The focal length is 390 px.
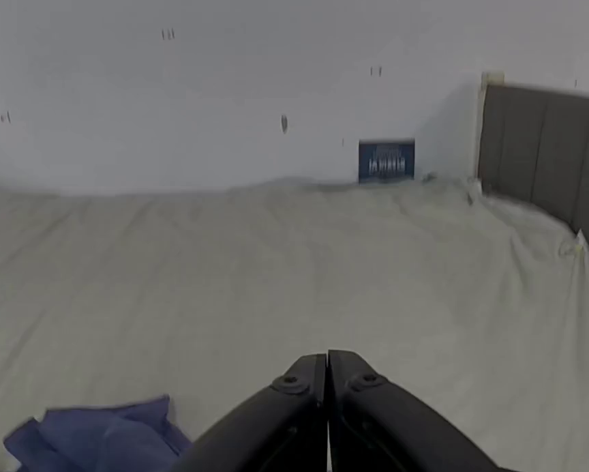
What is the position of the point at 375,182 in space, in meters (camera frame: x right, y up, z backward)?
(0.243, 0.158, -1.131)

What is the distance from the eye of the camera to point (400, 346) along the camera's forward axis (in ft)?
1.502

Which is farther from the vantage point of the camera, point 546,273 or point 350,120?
point 350,120

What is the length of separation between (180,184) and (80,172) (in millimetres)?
353

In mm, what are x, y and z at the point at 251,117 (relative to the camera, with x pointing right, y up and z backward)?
(-130, 341, -1091)

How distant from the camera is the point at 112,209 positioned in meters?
0.965

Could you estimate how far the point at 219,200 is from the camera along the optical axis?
0.993m

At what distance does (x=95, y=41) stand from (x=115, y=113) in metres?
0.234

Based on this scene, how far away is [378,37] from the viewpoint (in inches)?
39.31

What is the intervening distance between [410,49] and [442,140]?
0.997 feet

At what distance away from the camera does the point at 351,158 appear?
1.145 m

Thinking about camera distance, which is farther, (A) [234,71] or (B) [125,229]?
(A) [234,71]

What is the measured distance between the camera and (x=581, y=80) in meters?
1.030

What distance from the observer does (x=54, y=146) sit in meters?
1.109

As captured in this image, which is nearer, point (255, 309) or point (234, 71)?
point (255, 309)

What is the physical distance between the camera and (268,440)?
0.234 feet

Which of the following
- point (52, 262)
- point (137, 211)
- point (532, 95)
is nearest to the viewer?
point (52, 262)

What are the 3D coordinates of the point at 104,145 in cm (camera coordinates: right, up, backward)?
(-60.3, 26.6, -111.2)

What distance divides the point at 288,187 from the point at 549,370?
2.807ft

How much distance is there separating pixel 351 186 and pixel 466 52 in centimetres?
55.5

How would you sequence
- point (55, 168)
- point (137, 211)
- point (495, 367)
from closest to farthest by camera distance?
point (495, 367)
point (137, 211)
point (55, 168)

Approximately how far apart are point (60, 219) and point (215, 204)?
415 millimetres

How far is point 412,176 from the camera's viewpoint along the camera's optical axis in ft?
3.836
